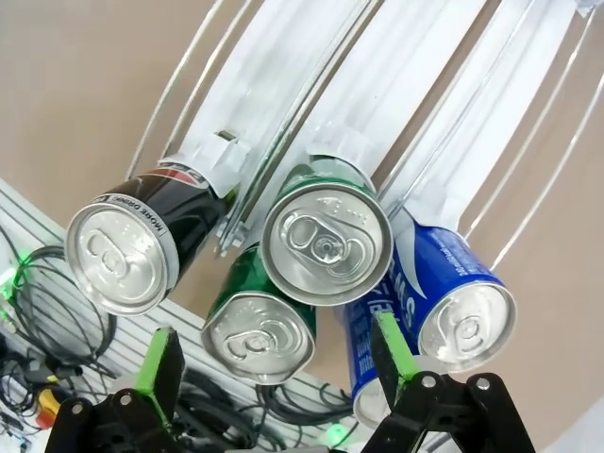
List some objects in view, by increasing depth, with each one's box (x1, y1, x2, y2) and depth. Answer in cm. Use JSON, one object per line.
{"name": "black can", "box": [66, 162, 233, 315], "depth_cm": 12.7}
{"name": "green can", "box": [260, 156, 394, 306], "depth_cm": 12.7}
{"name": "blue can", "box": [389, 210, 516, 372], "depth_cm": 13.8}
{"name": "green can", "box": [201, 243, 316, 385], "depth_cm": 14.1}
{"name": "blue can", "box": [343, 277, 401, 428], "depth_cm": 15.7}

